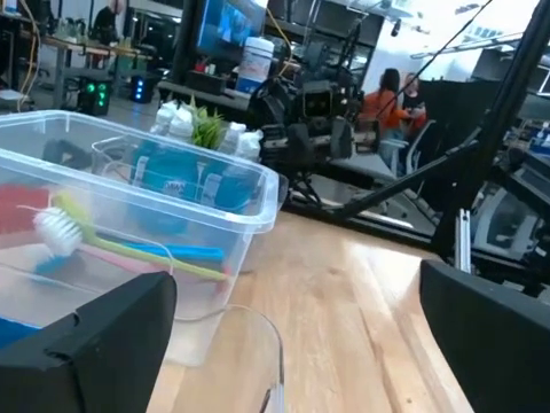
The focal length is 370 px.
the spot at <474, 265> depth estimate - 809 mm
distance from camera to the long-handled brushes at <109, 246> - 270 mm
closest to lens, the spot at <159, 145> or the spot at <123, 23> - The spot at <159, 145>
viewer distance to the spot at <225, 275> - 277 mm
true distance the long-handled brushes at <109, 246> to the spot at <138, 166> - 187 mm
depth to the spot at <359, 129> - 581 mm
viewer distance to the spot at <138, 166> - 435 mm
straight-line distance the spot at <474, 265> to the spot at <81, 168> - 779 mm
